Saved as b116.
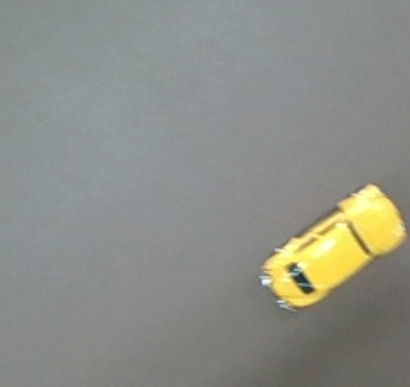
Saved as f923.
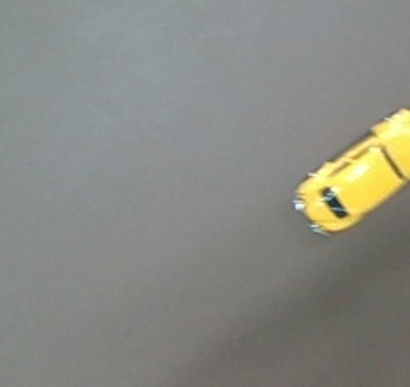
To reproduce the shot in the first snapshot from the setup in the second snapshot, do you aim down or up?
Up.
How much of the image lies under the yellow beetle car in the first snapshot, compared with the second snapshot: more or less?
Less.
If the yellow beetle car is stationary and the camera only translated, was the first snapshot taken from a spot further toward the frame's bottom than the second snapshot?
No.
